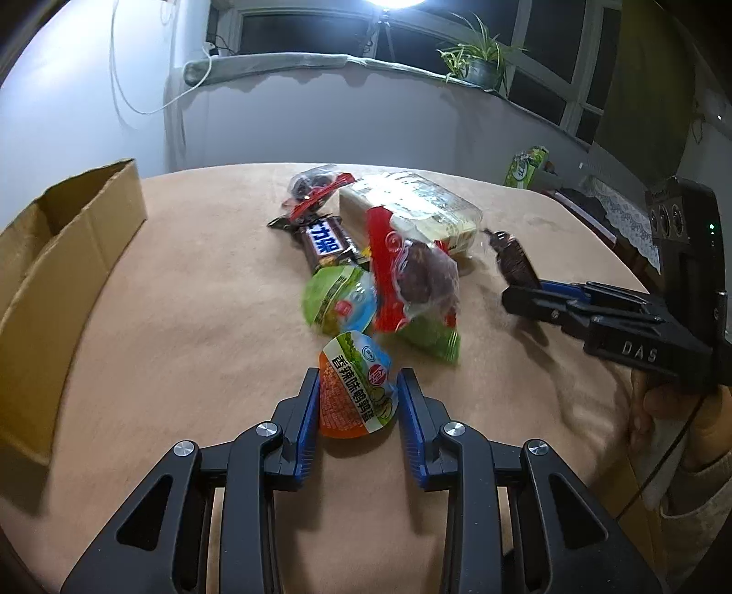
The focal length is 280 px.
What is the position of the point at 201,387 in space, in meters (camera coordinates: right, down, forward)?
(-0.076, 0.040, 0.114)

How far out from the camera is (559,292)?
167 mm

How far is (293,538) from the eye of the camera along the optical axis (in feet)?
0.250

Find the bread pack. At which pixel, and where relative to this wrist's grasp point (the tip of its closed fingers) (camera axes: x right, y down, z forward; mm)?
[412,213], offset (38, -103, 70)

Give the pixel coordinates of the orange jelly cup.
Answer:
(356, 395)

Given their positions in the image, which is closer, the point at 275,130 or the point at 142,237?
the point at 142,237

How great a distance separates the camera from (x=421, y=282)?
0.120 meters

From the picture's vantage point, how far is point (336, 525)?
83 millimetres

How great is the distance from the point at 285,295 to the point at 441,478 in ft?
0.437

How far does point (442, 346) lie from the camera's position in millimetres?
146

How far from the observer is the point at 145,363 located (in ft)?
0.378

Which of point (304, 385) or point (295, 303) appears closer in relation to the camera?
point (304, 385)

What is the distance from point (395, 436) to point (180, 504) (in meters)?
0.092

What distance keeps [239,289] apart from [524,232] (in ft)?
1.034

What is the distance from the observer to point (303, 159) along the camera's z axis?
0.695 metres

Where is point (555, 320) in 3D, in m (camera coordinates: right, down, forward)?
(0.112, 0.009, 0.135)

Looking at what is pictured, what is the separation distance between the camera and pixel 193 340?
132 millimetres

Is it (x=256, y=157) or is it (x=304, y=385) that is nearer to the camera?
(x=304, y=385)

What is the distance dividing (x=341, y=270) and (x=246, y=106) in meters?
0.692
